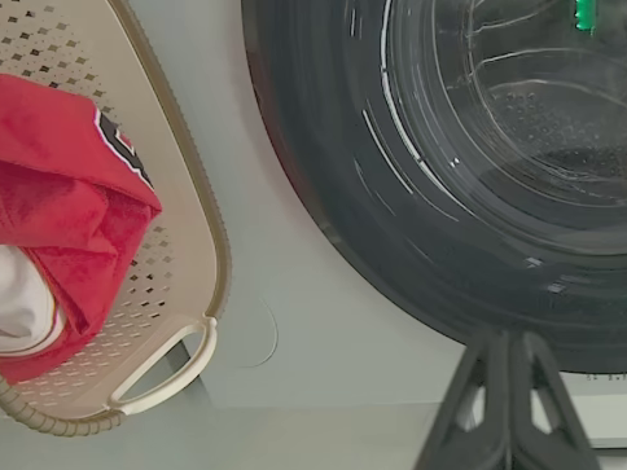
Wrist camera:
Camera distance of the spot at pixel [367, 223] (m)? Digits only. 0.535
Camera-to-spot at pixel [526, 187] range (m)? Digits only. 0.491
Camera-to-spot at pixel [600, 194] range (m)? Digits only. 0.467
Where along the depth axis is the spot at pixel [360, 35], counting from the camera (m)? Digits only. 0.486
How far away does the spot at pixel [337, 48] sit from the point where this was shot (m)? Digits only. 0.492
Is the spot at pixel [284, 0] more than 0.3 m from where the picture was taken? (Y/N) Y
